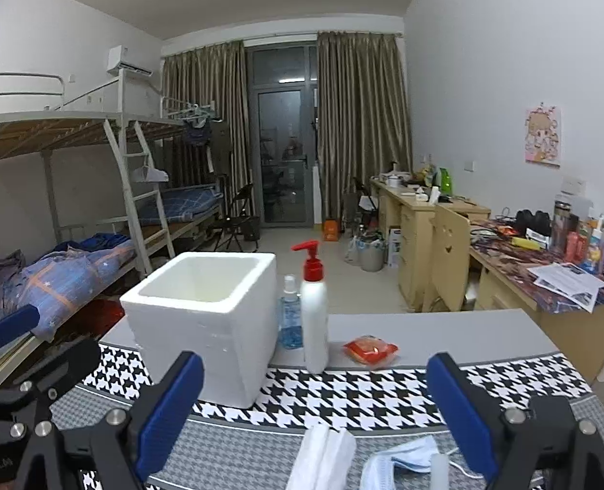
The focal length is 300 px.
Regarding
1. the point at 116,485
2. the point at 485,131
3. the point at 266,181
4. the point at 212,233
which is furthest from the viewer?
the point at 266,181

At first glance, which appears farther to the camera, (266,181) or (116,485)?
(266,181)

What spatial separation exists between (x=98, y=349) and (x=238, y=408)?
0.949 feet

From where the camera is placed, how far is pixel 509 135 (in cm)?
135.9

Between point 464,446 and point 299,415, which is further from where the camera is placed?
point 299,415

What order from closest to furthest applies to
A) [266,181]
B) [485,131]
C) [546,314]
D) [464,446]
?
1. [464,446]
2. [546,314]
3. [485,131]
4. [266,181]

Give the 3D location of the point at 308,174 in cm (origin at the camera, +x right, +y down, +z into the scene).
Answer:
(7.7, -96.2, 393.7)

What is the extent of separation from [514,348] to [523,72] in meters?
1.570

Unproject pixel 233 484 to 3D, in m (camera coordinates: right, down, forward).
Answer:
(-0.078, 0.255, 0.234)

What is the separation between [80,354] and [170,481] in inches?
9.89

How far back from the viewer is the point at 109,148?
2645mm

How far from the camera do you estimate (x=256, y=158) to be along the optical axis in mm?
3894

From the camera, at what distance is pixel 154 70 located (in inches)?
129.37

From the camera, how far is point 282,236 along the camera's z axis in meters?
3.777

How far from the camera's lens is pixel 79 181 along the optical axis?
87.85 inches

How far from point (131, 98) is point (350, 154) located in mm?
2920

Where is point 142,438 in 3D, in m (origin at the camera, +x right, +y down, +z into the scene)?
(-0.045, 0.052, 0.059)

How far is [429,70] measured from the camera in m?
2.491

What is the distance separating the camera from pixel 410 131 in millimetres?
3454

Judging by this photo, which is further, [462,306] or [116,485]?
[462,306]

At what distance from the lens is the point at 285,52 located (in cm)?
344.6

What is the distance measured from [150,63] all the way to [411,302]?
431.0 cm

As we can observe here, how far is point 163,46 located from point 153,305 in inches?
185.18
